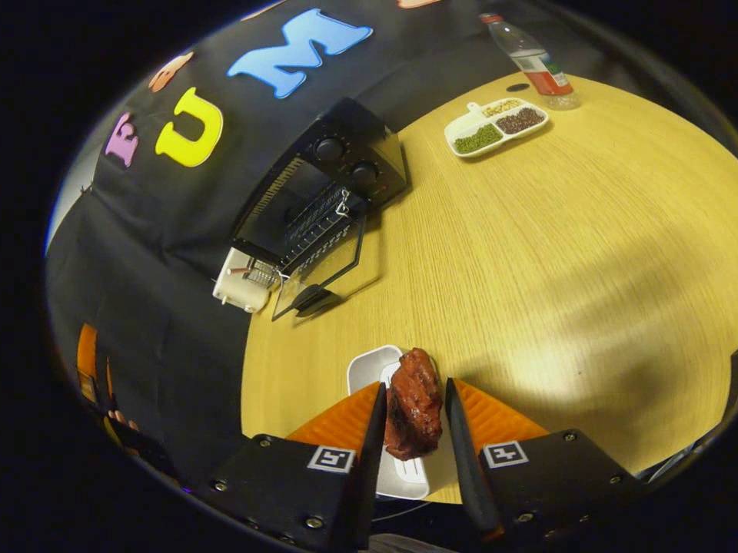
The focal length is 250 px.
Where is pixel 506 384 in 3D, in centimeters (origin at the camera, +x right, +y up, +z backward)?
(9.0, -8.4, -13.3)

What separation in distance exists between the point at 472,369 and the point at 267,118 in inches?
28.86

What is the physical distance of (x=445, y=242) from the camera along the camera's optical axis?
0.792 ft

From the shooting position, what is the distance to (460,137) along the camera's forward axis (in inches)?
11.22

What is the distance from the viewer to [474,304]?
18.4 centimetres

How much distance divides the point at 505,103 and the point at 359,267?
36.5 centimetres

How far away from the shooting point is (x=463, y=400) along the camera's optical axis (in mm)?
105

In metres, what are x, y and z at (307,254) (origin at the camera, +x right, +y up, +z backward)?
(-0.110, 0.044, -0.431)

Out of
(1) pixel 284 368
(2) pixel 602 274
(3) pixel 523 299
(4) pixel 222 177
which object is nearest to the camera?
(2) pixel 602 274

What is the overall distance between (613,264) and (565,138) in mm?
183

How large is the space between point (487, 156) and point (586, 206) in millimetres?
160

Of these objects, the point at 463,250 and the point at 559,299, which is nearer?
the point at 559,299

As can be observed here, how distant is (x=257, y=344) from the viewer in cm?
63.0

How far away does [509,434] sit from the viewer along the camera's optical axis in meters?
0.067

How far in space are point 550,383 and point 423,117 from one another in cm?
60.8

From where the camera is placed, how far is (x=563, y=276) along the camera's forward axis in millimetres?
132

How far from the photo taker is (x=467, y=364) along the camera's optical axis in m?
0.165

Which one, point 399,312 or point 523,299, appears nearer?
point 523,299

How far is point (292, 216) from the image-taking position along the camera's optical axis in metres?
0.547

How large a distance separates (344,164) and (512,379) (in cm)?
32.8

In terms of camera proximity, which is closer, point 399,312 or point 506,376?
point 506,376

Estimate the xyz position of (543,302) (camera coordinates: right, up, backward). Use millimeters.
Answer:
(118, -21, -138)

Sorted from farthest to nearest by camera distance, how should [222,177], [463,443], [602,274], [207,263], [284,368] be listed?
[207,263], [222,177], [284,368], [602,274], [463,443]
